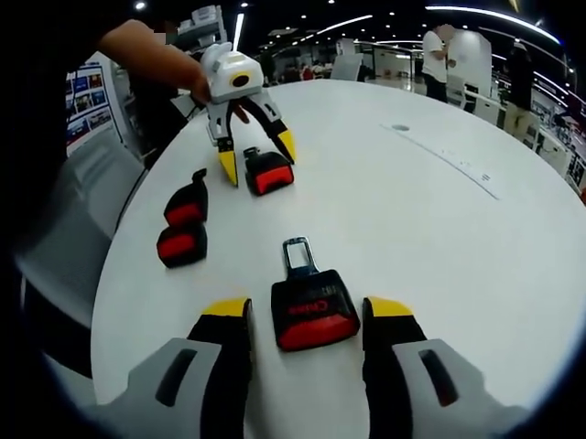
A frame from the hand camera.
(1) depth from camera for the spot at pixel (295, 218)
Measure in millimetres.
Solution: 197 mm
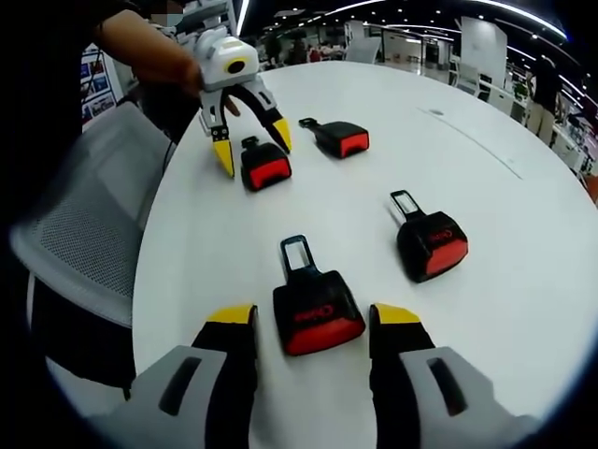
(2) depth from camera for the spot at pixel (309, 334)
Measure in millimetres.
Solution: 96 mm
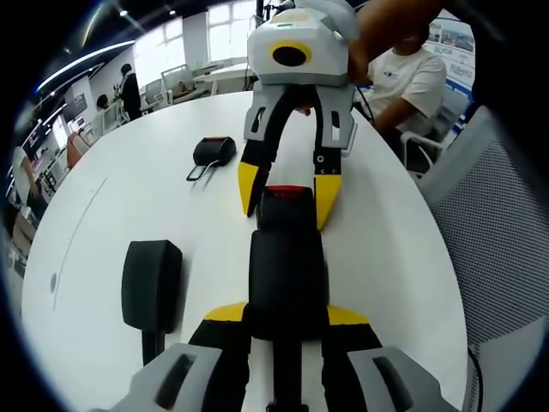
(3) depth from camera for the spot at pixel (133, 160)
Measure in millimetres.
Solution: 250 mm
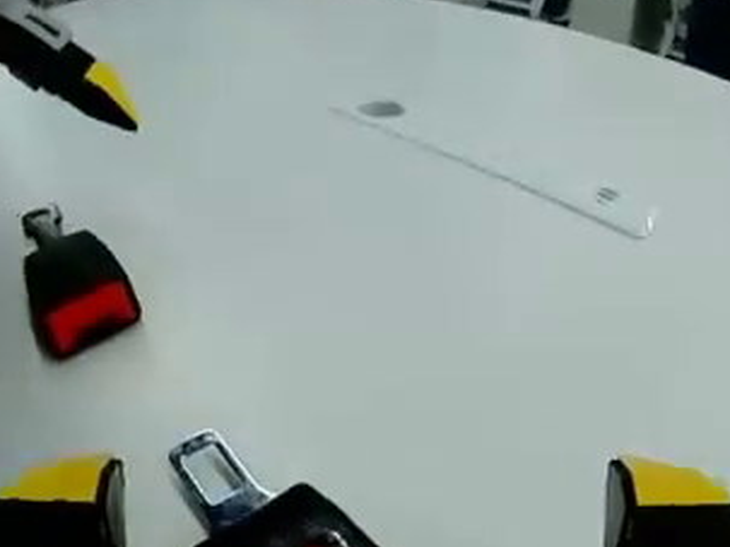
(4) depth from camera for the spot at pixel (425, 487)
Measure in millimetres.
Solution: 181 mm
